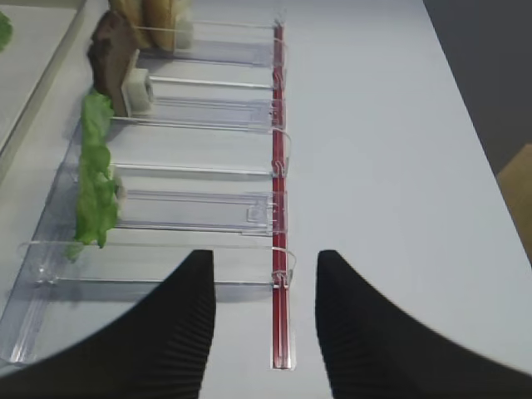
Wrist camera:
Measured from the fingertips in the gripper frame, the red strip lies 1.0cm right, 12.7cm down and 11.6cm forward.
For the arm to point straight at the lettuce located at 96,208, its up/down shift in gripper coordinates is 3.4cm down.
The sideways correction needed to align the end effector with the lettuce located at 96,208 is 10.2cm left.
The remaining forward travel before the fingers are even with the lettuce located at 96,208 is 11.9cm.
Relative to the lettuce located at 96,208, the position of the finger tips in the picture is lower.
